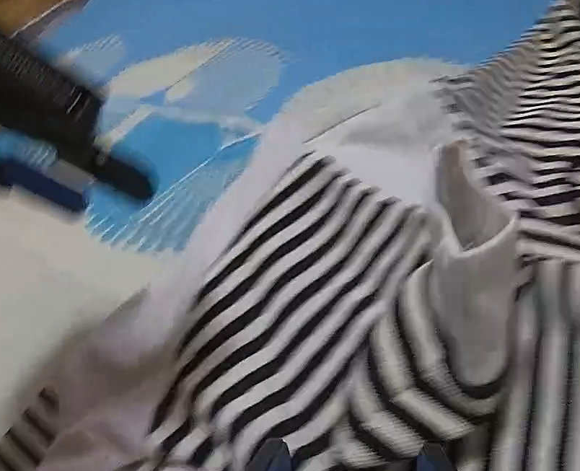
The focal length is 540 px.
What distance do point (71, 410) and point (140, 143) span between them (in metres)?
0.295

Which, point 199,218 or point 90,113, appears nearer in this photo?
point 90,113

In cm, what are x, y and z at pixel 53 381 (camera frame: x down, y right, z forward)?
(7.8, -13.9, 28.2)

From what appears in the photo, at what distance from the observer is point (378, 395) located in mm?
229

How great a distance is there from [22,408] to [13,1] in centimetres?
108.6

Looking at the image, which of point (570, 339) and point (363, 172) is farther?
point (363, 172)

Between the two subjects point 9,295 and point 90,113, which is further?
point 9,295

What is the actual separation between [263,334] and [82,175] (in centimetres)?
12.7

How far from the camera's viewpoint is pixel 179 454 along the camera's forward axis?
240 millimetres

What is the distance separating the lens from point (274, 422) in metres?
0.241

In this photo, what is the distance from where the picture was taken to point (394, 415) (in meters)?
0.220

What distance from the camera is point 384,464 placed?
21.3cm

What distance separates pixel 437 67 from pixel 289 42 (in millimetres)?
189

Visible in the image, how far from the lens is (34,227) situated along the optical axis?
17.47 inches

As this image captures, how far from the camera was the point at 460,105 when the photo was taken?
0.382 metres

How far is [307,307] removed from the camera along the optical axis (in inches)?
11.32

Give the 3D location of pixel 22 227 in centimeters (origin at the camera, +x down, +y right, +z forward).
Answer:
(-1.6, -24.4, 45.2)

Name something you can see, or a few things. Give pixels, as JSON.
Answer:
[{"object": "striped sleeve", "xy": [431, 363]}]
